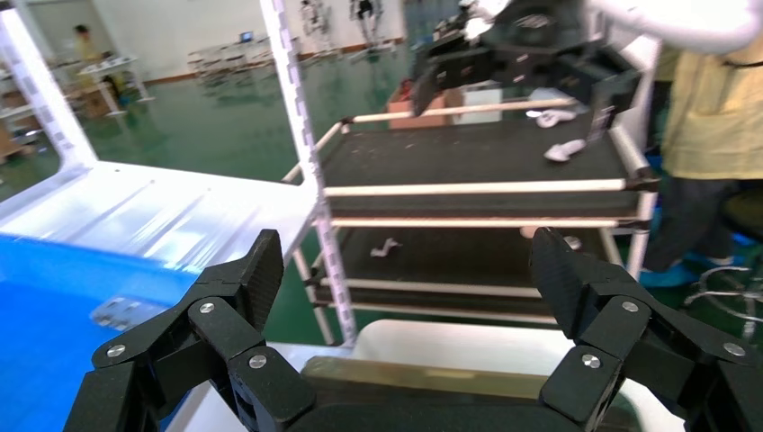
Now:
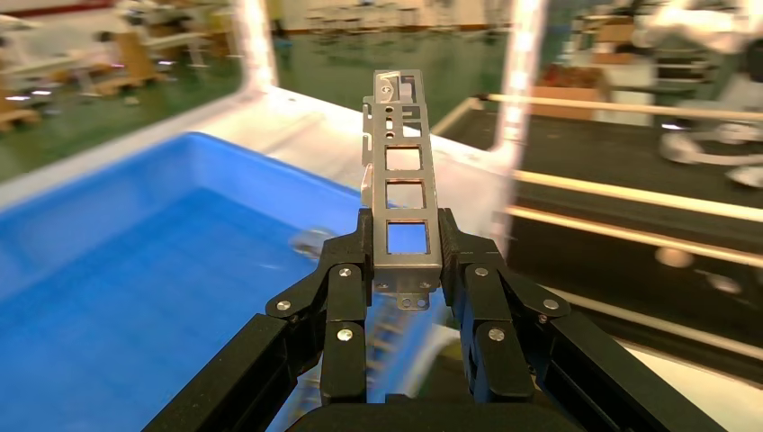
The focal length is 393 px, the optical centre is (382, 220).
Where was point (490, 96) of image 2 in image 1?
[356, 118]
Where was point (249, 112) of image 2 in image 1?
[69, 192]
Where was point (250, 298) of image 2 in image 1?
[44, 378]
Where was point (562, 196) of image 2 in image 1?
[415, 201]
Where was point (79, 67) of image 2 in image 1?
out of view
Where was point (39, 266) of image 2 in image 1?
out of view
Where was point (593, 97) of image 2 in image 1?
[442, 104]
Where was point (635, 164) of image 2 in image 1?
[477, 158]
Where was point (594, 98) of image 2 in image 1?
[443, 105]
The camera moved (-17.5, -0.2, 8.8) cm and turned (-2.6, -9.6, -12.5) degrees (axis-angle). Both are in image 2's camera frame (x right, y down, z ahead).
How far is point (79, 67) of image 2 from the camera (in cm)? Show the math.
Match in image 1: out of view, so can't triangulate
Depth by eye ≈ 400.1 cm
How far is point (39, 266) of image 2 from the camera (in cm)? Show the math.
Match in image 1: out of view, so can't triangulate
Depth by eye ≈ 36.9 cm
